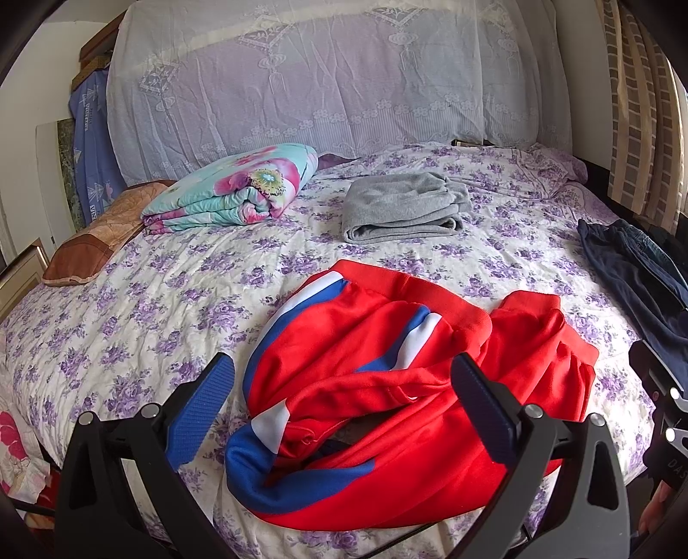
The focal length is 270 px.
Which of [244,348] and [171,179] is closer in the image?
[244,348]

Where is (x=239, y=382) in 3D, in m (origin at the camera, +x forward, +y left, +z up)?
(0.225, 0.097, -0.094)

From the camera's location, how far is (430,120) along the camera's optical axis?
70.1 centimetres

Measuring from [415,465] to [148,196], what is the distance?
100.2cm

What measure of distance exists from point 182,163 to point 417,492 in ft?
3.816

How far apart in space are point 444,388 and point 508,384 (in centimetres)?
6.6

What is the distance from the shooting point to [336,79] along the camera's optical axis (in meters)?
0.683

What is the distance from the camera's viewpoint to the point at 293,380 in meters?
0.196

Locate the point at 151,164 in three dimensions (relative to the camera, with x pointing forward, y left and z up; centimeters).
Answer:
(80.5, 79.1, 49.0)

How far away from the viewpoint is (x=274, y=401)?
18.4 cm

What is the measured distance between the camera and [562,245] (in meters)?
0.402

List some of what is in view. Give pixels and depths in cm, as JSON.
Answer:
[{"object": "rolled floral quilt", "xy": [232, 189], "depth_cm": 53.3}]

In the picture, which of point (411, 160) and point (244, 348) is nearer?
point (244, 348)

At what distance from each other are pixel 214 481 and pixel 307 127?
941 millimetres

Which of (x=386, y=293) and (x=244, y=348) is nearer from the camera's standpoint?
(x=244, y=348)

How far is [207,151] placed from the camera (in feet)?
2.705

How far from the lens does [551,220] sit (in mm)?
498

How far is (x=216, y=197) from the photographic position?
54.8 cm
